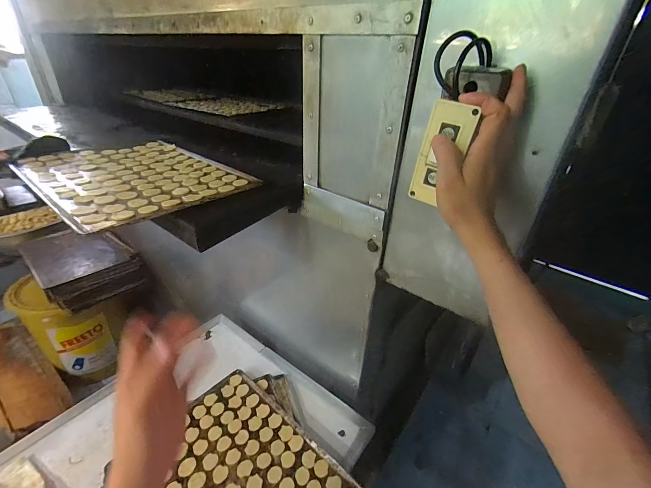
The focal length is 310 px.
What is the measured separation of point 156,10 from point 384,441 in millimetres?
1680

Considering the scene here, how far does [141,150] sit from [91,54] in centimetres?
100.9

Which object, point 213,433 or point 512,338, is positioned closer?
point 512,338

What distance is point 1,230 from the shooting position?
182.6 cm

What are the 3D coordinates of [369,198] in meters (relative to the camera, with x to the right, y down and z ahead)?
(0.080, -0.082, 0.564)

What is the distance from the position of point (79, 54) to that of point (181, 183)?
4.226ft

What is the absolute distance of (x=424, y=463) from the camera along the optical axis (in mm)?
1346

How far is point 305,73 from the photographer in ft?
1.781

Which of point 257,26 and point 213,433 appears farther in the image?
point 213,433

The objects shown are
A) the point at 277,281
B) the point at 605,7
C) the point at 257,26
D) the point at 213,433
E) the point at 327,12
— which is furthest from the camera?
the point at 277,281

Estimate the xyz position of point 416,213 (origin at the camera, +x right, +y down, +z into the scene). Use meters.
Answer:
(0.156, -0.053, 0.530)

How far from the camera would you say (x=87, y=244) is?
1.539m

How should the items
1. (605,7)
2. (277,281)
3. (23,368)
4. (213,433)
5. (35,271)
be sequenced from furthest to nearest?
(23,368) → (35,271) → (277,281) → (213,433) → (605,7)

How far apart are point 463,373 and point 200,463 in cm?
113.6

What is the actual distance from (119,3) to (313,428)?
4.056 ft

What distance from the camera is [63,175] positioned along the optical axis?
0.622m

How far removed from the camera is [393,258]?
0.592 metres

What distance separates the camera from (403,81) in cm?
44.5

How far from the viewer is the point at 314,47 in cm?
51.3

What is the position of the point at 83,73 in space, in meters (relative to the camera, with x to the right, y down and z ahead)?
(-1.104, -0.778, 1.412)

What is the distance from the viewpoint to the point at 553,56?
363 mm

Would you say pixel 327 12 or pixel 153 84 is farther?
pixel 153 84

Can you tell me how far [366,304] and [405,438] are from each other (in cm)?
104.6
